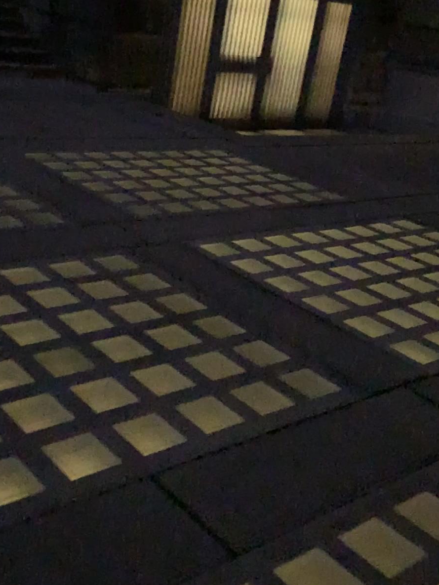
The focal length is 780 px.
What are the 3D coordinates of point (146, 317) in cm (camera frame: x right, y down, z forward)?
(-33, 11, 351)

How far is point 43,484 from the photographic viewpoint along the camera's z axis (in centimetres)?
230

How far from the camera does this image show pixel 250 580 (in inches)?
82.4

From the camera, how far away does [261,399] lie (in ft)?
9.83

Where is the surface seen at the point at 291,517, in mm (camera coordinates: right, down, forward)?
(206, 650, 2364)

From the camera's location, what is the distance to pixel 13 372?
285 cm

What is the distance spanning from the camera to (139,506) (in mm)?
2285

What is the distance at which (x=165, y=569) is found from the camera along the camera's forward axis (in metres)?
2.07

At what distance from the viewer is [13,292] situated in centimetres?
350

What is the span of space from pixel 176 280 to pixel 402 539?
1942mm

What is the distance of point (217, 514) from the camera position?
2.32m

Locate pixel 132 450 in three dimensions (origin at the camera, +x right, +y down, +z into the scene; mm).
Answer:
(-279, 501, 2533)

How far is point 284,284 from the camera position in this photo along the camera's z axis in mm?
4204
